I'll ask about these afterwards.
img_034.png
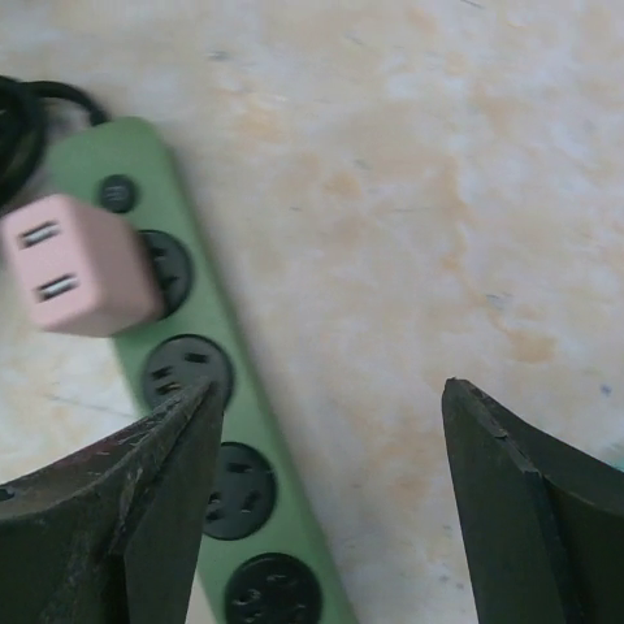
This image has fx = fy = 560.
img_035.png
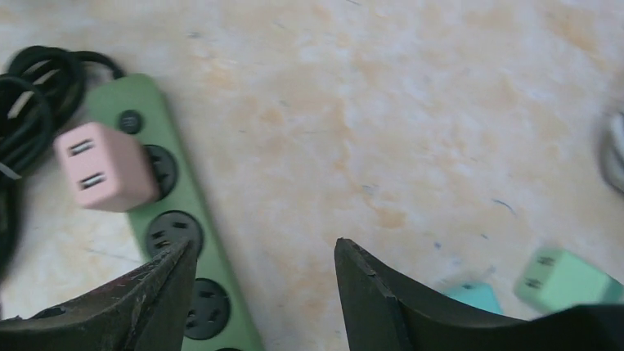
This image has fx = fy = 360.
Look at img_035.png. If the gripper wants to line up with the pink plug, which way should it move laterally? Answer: left
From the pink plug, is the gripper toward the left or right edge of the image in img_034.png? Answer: right
